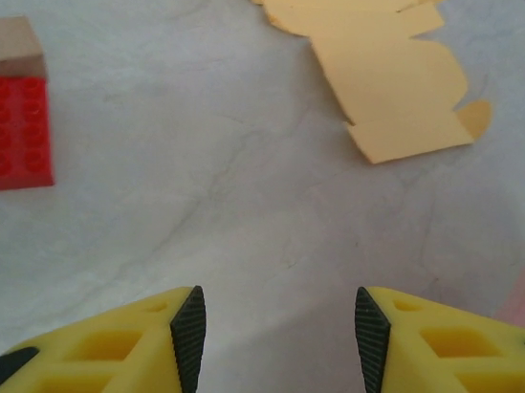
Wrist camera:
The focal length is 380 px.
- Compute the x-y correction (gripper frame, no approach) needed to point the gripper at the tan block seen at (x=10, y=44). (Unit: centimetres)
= 15.4 to the left; 4.1 up
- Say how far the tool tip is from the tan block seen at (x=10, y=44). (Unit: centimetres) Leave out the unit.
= 22.3
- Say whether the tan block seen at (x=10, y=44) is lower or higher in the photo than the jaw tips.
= higher
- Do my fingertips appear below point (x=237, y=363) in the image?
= no
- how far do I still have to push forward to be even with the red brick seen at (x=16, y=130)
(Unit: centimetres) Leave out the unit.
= 12.5
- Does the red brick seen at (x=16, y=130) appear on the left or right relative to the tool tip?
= left
